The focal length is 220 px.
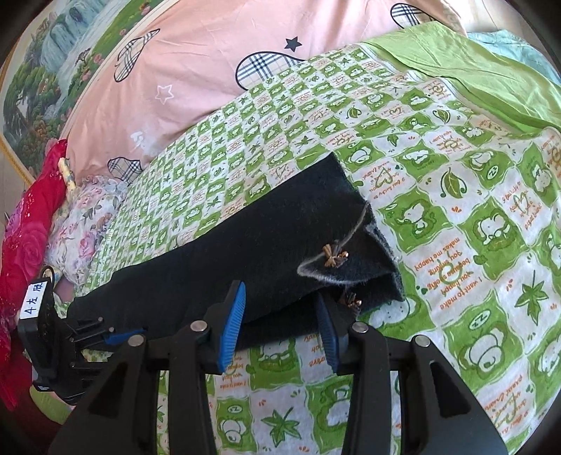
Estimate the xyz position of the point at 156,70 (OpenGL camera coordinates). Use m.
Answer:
(-0.321, 0.422, -0.382)

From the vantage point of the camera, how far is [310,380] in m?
0.098

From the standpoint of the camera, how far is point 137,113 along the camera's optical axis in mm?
452

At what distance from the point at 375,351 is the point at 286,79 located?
51.1 centimetres

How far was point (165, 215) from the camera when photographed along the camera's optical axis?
0.378 metres

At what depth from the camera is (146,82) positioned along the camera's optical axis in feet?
1.300

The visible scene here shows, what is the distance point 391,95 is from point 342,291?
0.887ft

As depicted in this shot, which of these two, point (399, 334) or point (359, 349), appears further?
point (399, 334)

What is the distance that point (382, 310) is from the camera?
0.334 ft

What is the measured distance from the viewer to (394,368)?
63 mm

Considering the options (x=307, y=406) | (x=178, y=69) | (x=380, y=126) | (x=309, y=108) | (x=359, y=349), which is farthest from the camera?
(x=178, y=69)

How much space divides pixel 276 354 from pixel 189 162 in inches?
17.73

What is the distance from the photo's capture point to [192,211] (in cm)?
32.9

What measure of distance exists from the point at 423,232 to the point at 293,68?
1.594 ft

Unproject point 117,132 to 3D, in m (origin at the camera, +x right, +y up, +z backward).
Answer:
(-0.498, 0.301, -0.475)

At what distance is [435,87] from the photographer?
178mm

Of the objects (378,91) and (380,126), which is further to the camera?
(378,91)

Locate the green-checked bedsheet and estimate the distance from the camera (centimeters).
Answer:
(438, 245), 10.1 centimeters
